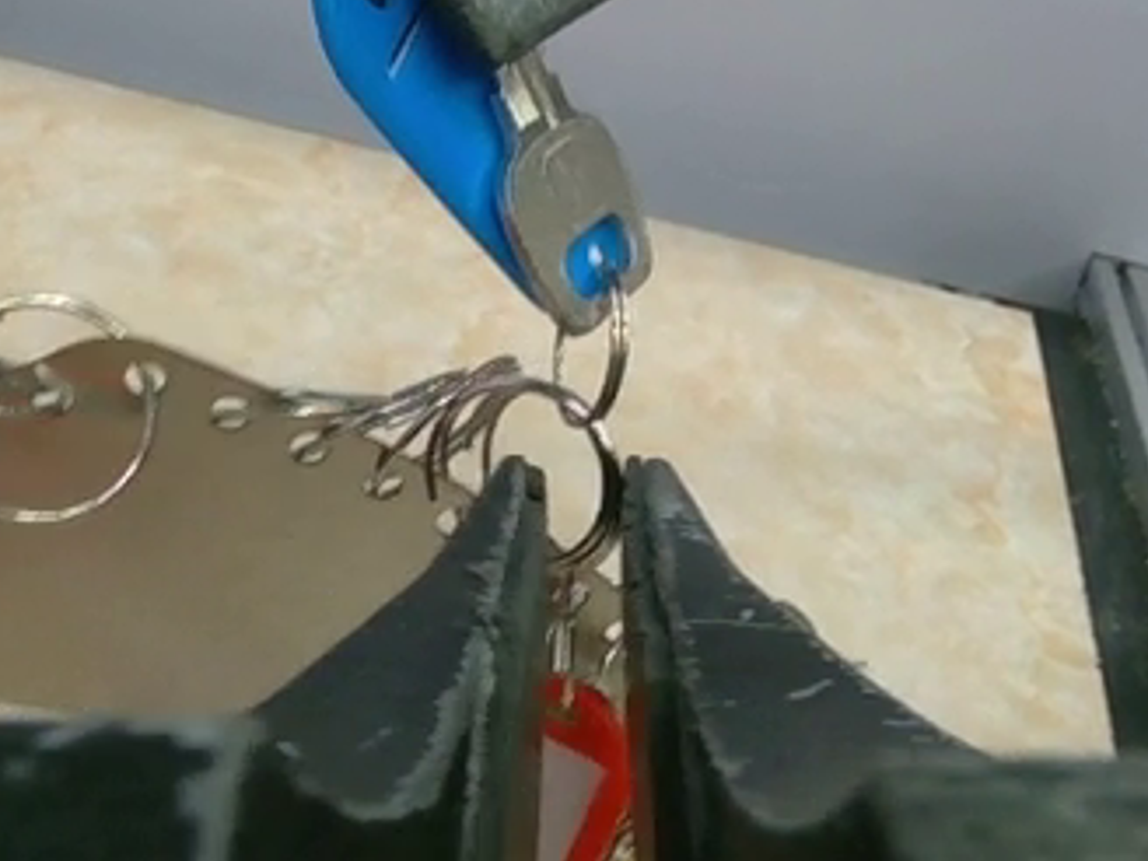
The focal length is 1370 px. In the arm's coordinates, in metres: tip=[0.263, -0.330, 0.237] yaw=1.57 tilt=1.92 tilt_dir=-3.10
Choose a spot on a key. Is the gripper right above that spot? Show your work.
Key: at (561, 194)
Going straight down, the gripper lands at: (586, 493)
Gap right in the image ≈ -0.007 m
Gap up in the image ≈ 0.004 m
Image right, in the arm's axes = (cos(yaw), sin(yaw)) = (cos(1.57), sin(1.57)) = (0.001, 1.000)
Image up, in the arm's axes = (-sin(yaw), cos(yaw)) = (-1.000, 0.001)
Move = gap right × image right + gap up × image up = -0.007 × (0.001, 1.000) + 0.004 × (-1.000, 0.001) = (-0.004, -0.007) m
Goal = tip + move = (0.263, -0.330) + (-0.004, -0.007) = (0.259, -0.337) m
Length of the move = √((-0.004)² + (-0.007)²) = 0.008 m
Lined up (within 0.02 m)? 0.008 < 0.02, so yes
